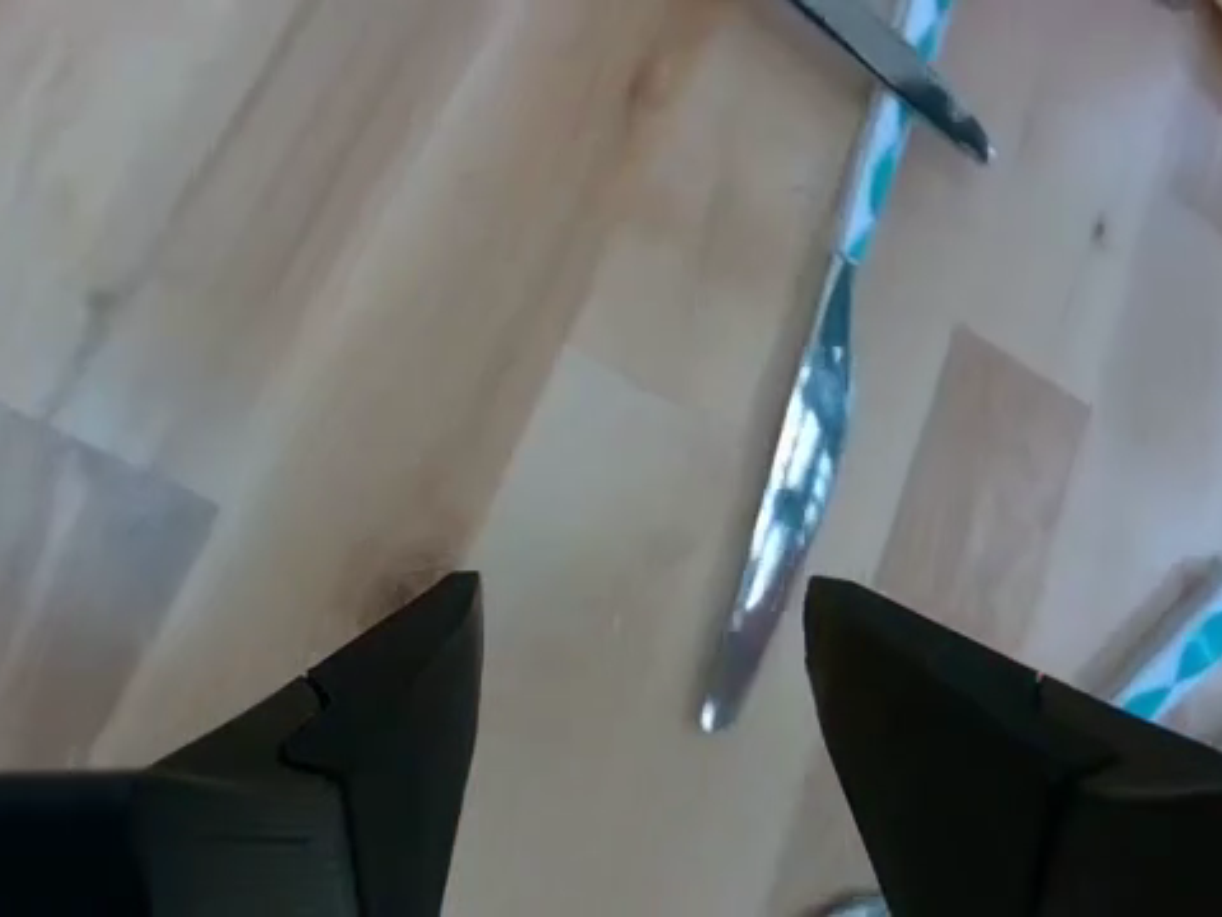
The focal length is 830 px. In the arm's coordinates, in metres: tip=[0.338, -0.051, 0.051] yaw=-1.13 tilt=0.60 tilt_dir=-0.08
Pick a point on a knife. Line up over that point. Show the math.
Knife: at (805, 462)
Going straight down, the gripper lands at: (530, 607)
Error right in the image ≈ 0.062 m
Error up in the image ≈ 0.031 m
Image right, in the arm's axes = (cos(yaw), sin(yaw)) = (cos(-1.13), sin(-1.13)) = (0.427, -0.904)
Image up, in the arm's axes = (-sin(yaw), cos(yaw)) = (0.904, 0.427)
Move = error right × image right + error up × image up = 0.062 × (0.427, -0.904) + 0.031 × (0.904, 0.427) = (0.054, -0.043) m
Target = tip + move = (0.338, -0.051) + (0.054, -0.043) = (0.392, -0.094) m
Distance to move = √(0.054² + (-0.043)²) = 0.069 m
Lined up already (within 0.02 m)? 0.069 ≥ 0.02, so no
